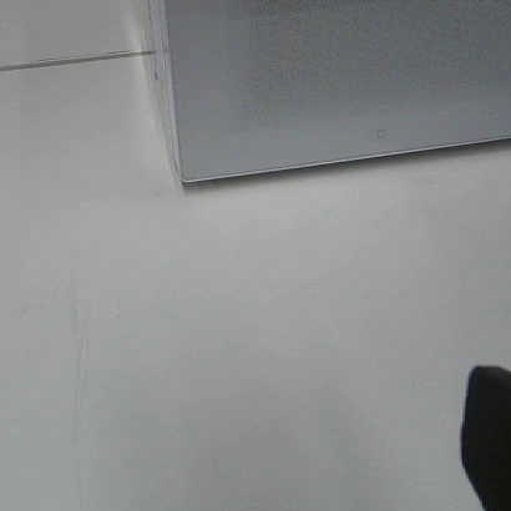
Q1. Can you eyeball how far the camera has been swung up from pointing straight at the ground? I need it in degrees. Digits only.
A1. 43

